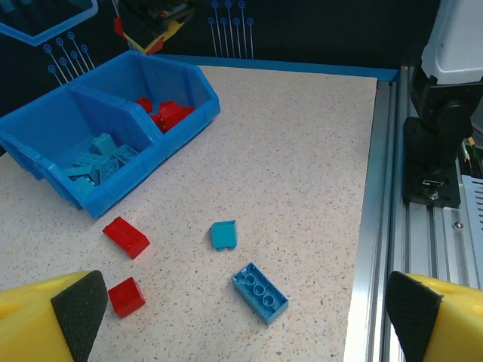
Would the gripper still be short of the red cube at x=126, y=298 after advancing 4.8 in in the direction it points? Answer: Yes
how much further forward from the gripper tips to the light blue lego at x=266, y=299
(Unit: inches) Number only. Answer: 6.5
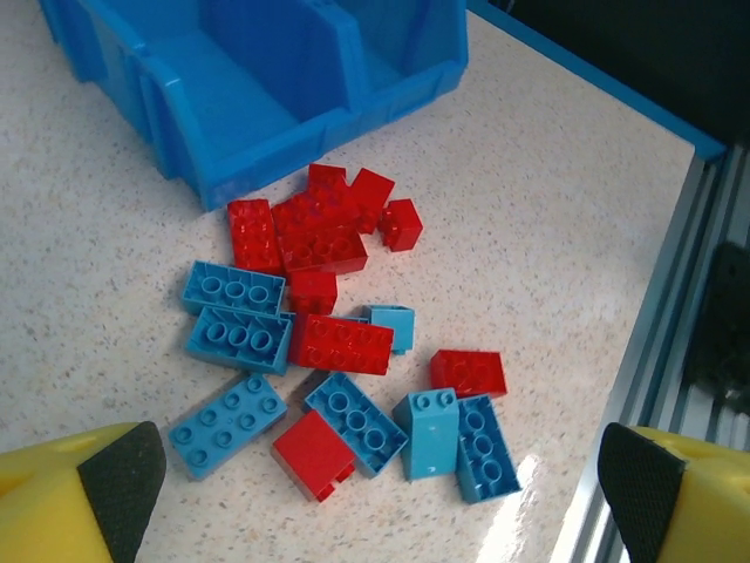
Would the gripper still be short of the light blue lego at x=425, y=415 after advancing 2.4 in in the direction it points? Answer: Yes
how much further forward from the gripper tips to the light blue studded plastic brick at x=215, y=286
(Unit: inches) Number only. Answer: 8.3
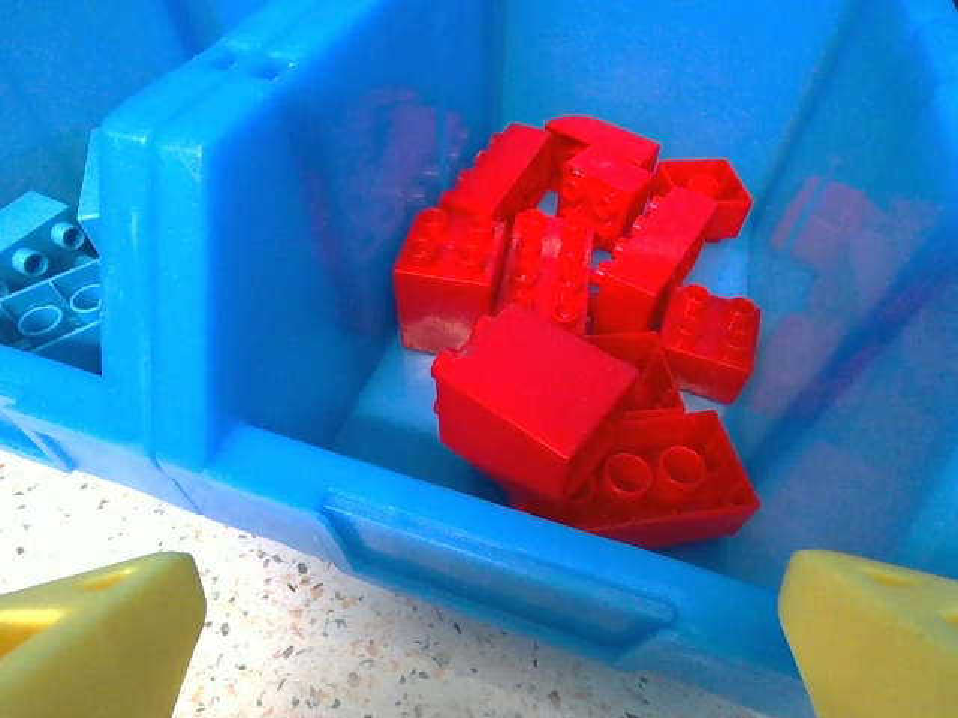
Would the gripper still be short of the red lego at x=710, y=332 after advancing 7.7 in in the direction it points? Answer: No
